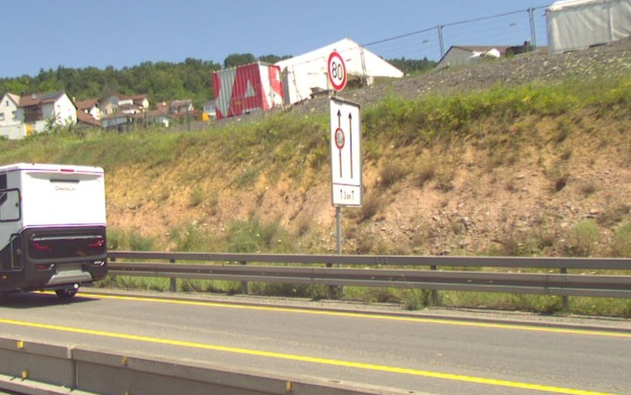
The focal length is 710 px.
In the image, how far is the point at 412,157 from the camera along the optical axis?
20375 millimetres

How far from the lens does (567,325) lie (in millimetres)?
10310

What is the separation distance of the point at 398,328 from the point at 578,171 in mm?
9020

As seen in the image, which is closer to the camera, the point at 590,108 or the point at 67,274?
the point at 67,274

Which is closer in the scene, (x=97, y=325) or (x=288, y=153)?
(x=97, y=325)

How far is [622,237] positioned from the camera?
14.6 m

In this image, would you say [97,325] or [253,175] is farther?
[253,175]

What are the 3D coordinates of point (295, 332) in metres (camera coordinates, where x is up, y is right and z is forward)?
(-1.83, -0.29, 9.92)

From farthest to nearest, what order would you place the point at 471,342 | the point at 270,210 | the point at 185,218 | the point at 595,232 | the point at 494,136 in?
the point at 185,218 → the point at 270,210 → the point at 494,136 → the point at 595,232 → the point at 471,342

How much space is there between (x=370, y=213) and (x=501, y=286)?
7.63 metres

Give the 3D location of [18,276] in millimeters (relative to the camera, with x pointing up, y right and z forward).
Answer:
(-1434, -5522, 12495)

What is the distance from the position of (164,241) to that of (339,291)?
32.3ft

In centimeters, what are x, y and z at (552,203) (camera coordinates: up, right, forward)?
(-16, 520, 1700)

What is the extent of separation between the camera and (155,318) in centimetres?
1142

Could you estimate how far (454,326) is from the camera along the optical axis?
10464 millimetres

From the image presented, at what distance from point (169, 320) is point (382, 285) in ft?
12.0

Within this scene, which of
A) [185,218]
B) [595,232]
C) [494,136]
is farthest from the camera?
[185,218]

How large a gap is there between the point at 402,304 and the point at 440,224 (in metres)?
5.45

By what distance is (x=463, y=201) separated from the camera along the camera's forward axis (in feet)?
59.9

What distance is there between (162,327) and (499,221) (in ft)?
30.6

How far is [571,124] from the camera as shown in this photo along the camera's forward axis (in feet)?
61.5

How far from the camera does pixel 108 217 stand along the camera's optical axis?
13618mm

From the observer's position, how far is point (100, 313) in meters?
12.1
